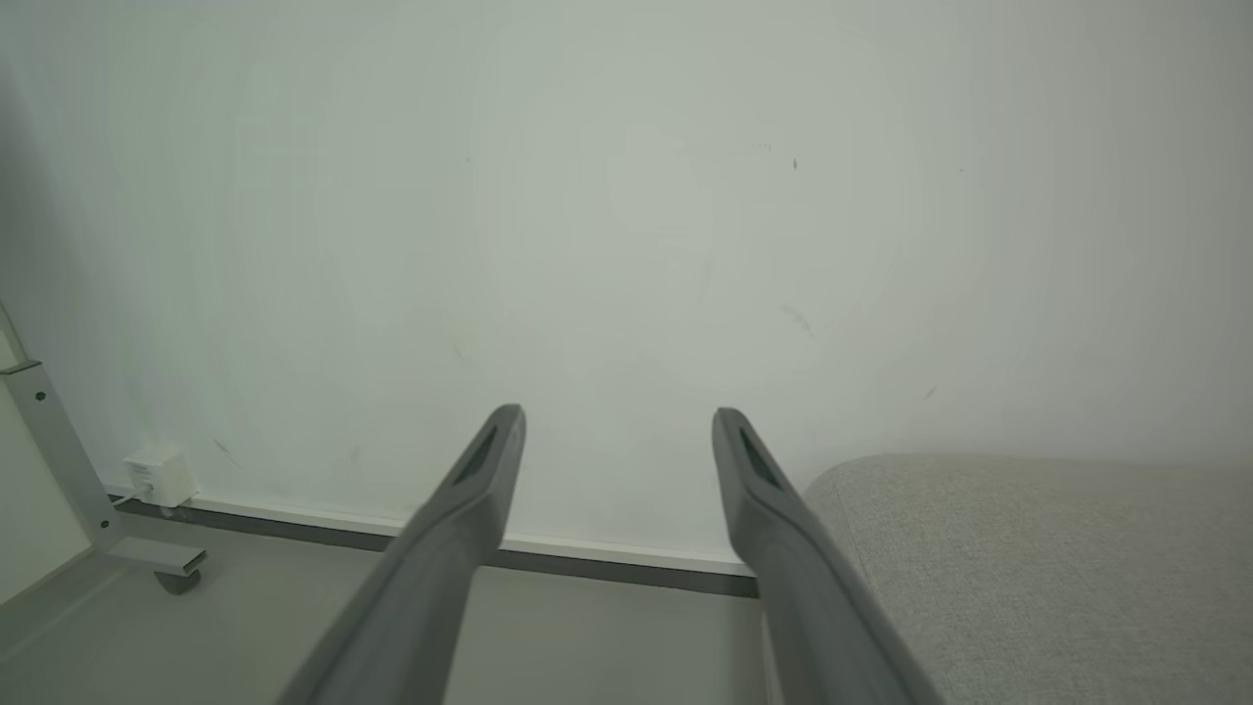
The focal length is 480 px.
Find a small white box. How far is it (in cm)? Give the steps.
Position in the image: (159, 463)
Opposite edges: (148, 446), (172, 506)
Apparent span = sqrt((172 - 148)**2 + (506 - 446)**2) = 65 px
True span ~ 11.4 cm
Depth = focal length * true span / apparent span = 480 * 11.4 / 65 = 84.2 cm
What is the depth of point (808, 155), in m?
0.476
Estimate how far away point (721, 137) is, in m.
0.484
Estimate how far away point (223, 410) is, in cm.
76.6
